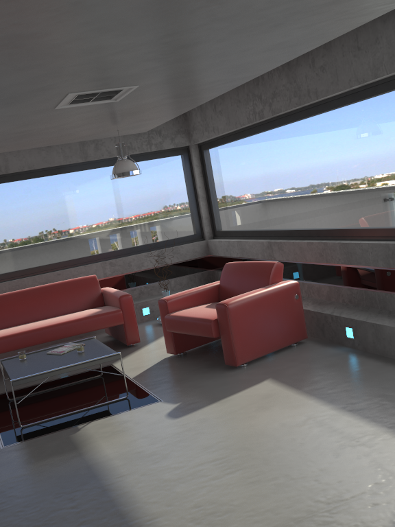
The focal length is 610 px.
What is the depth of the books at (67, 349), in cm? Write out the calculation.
Edges: (47, 351), (84, 346)
Actual size: about 37.6 cm
Size in pixels = sqrt((84 - 47)^2 + (351 - 346)^2) = 37 px
Distance = focal length * actual size / size in pixels = 610 * 37.6 / 37 = 619.9 cm
